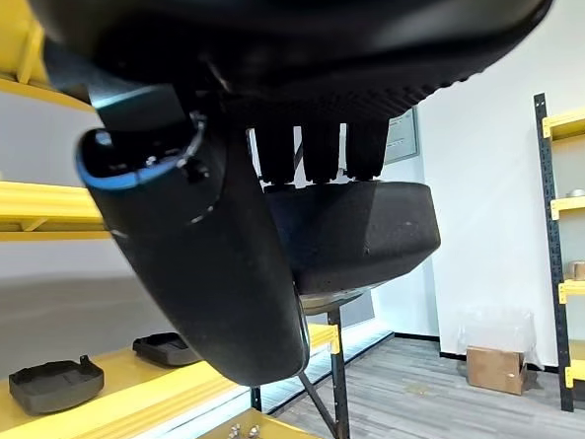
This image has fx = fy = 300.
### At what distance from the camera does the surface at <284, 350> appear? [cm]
The camera is 8.6 cm from the surface at <284, 350>.

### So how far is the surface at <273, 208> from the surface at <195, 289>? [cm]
About 3.7 cm.

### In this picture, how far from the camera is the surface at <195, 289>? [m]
Roughly 0.066 m from the viewpoint.

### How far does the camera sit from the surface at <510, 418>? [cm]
The surface at <510, 418> sits about 143.8 cm away.

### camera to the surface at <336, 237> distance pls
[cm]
The camera is 8.6 cm from the surface at <336, 237>.

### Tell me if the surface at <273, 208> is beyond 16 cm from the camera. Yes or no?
No.

